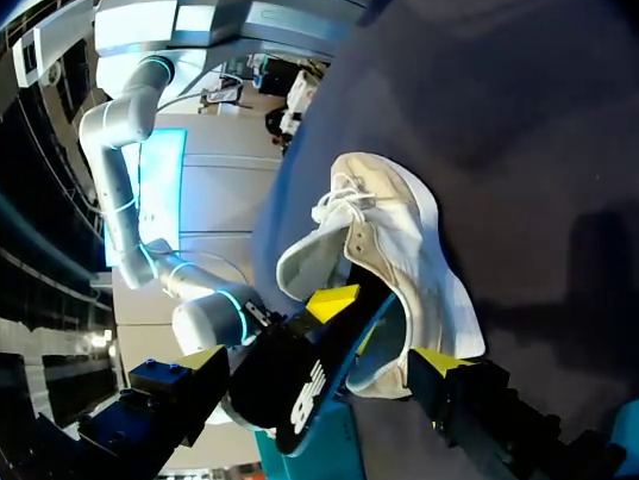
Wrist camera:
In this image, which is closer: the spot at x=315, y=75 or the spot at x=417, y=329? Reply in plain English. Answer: The spot at x=417, y=329, it seems.
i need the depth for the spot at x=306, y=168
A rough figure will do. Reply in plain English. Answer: The depth is 55 centimetres.
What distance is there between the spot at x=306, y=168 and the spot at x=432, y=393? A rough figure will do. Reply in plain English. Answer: Best guess: 53 centimetres.
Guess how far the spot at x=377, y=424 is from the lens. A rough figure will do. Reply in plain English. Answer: About 30 centimetres from the camera.
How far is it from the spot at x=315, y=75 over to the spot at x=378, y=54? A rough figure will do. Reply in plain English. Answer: roughly 217 centimetres
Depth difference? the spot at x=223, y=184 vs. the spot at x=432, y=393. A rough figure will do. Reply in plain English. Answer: By about 232 centimetres.
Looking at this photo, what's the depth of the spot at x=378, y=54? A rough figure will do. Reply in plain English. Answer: I'd say 31 centimetres.
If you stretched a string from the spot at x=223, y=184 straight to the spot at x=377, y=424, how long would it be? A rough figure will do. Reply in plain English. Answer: I get 250 centimetres.
